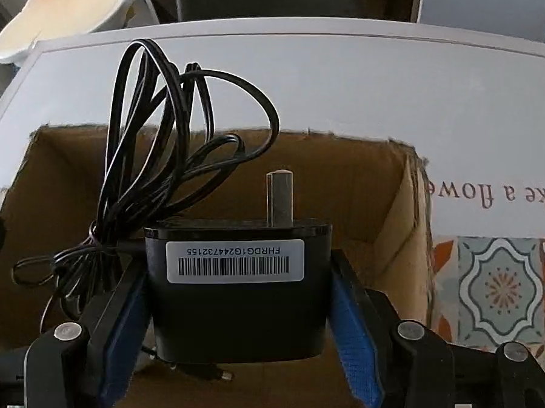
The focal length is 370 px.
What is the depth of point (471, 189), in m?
0.306
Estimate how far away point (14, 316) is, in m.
0.197
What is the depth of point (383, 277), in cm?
22.7
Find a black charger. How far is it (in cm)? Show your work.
Pixel: (236, 293)
Edge pixels: (149, 281), (331, 270)
Span in pixels = √((331 − 149)² + (281 − 270)²) = 182 px
Real span ≈ 5.1 cm
Distance = focal length × real span / span in pixels = 370 × 5.1 / 182 = 10.4 cm
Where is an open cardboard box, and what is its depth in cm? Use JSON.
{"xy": [409, 226], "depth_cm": 16.9}
